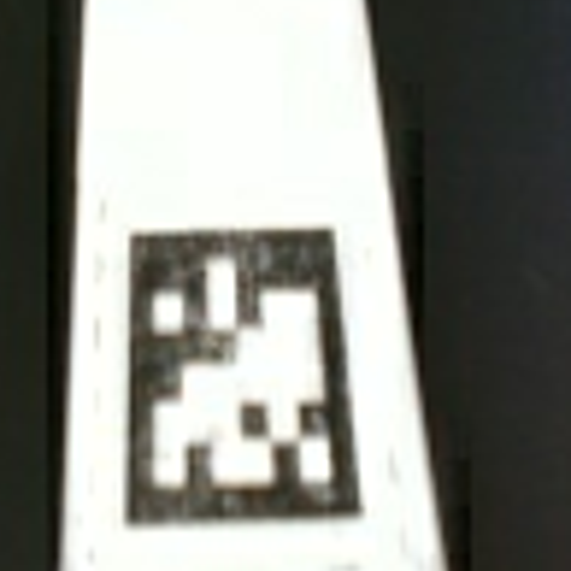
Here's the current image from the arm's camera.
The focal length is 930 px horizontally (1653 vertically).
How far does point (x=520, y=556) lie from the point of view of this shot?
roughly 5.0 inches
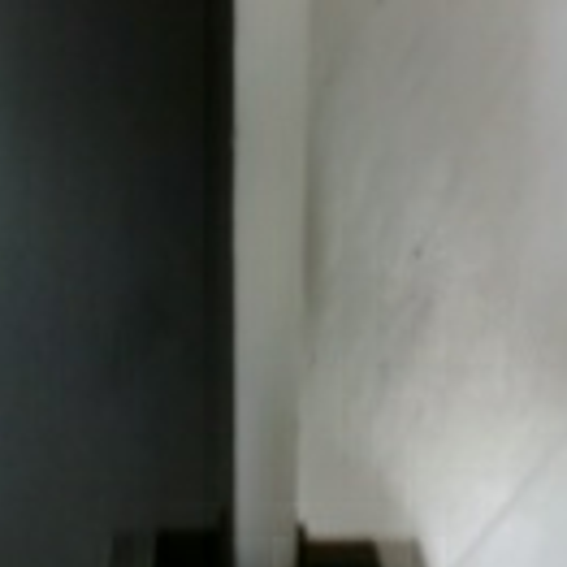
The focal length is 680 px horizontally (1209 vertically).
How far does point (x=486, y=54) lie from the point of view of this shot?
roughly 3.6 inches
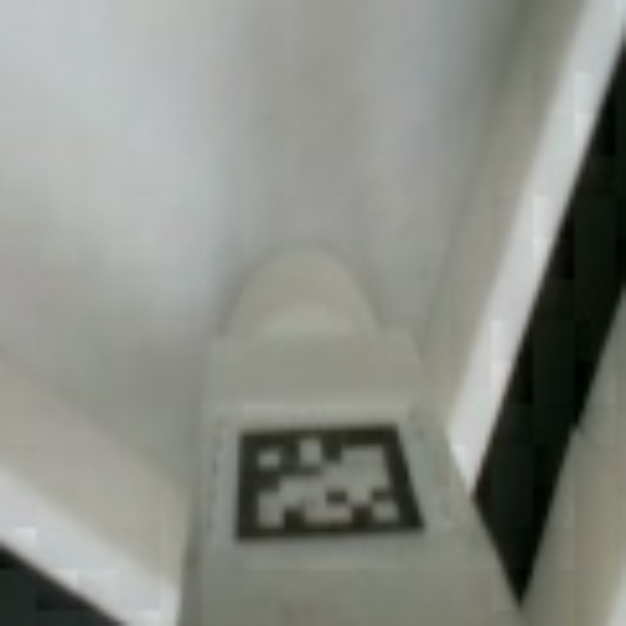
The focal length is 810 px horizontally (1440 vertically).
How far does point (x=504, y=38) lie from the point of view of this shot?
roughly 5.9 inches
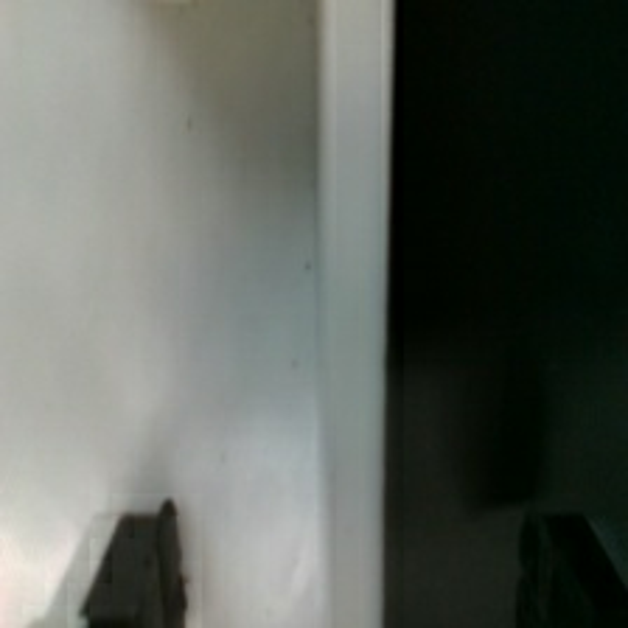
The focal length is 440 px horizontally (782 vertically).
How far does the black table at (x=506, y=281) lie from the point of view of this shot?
roughly 3.3 inches
